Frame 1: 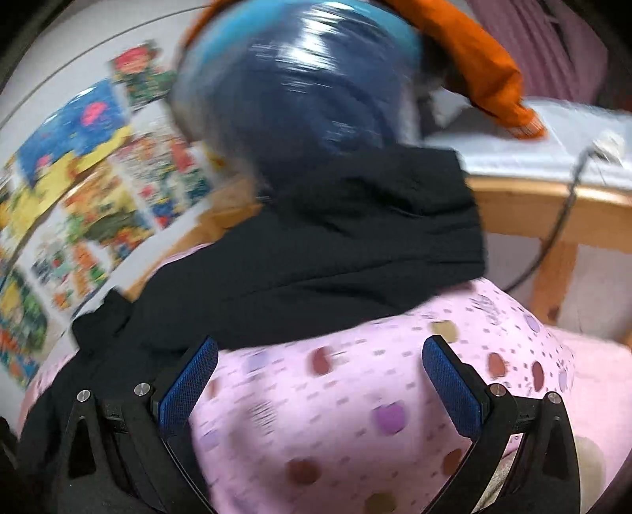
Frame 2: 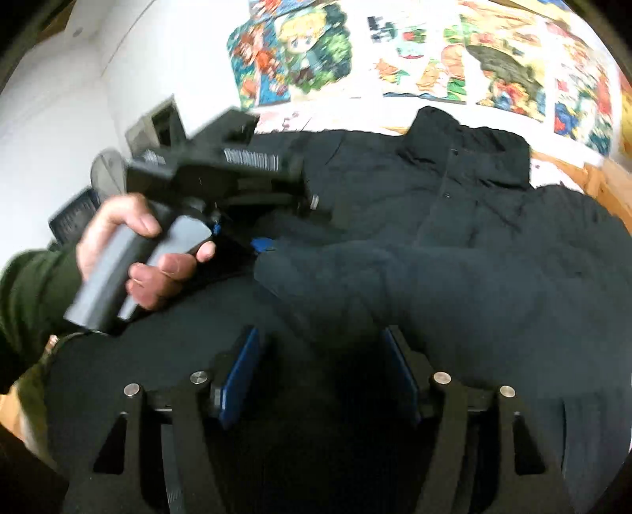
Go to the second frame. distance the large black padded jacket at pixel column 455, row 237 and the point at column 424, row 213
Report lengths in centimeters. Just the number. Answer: 5.1
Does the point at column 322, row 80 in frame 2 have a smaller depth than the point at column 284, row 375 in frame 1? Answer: nope
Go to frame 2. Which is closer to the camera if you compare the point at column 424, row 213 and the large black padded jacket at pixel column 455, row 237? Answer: large black padded jacket at pixel column 455, row 237
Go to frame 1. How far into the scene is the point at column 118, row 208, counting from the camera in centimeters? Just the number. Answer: 64.2
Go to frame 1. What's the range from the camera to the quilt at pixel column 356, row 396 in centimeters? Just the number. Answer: 11.5
